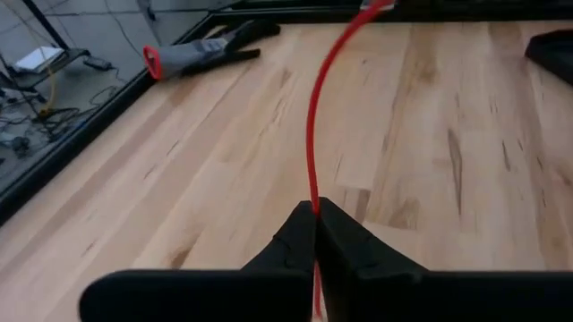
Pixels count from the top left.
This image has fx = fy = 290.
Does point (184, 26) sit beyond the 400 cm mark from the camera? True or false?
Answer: false
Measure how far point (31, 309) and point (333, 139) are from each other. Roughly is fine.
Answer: Estimated: 31 cm.
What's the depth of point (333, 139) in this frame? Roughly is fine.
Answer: Around 31 cm.
